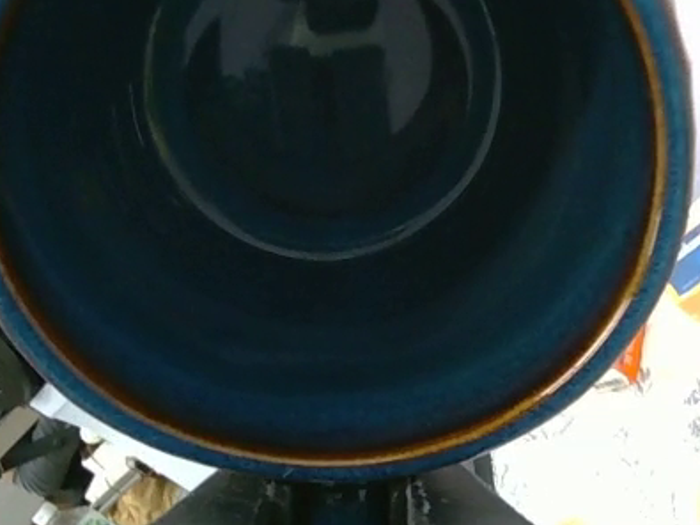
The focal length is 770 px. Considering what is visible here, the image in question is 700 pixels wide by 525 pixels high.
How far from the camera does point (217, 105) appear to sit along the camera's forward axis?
11.3 centimetres

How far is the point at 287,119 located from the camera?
4.49 inches

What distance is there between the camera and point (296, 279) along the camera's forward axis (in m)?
0.113

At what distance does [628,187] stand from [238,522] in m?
0.057

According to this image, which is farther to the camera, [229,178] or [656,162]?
[229,178]

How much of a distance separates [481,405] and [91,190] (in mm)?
57

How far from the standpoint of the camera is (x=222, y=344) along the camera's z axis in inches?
4.09

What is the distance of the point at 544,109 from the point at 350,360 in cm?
4.2

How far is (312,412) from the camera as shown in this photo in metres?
0.098

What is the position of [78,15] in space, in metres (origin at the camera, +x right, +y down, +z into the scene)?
(-0.031, -0.028, 0.090)

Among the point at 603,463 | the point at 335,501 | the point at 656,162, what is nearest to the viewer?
the point at 656,162

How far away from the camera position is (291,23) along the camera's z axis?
109 millimetres

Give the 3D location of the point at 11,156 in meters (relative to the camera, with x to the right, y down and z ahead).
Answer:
(-0.038, -0.012, 0.086)

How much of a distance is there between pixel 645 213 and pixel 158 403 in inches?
2.41

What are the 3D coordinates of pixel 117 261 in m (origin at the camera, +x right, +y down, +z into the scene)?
(-0.031, 0.000, 0.101)

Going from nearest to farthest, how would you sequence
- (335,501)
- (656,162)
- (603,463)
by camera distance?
(656,162)
(335,501)
(603,463)

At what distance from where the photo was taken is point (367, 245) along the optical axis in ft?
0.382

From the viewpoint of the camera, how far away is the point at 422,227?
0.378 ft

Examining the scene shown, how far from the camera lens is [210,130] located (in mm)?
114

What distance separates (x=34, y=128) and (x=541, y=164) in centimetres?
6.4

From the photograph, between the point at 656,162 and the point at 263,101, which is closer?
the point at 656,162

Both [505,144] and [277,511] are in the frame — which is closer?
[277,511]
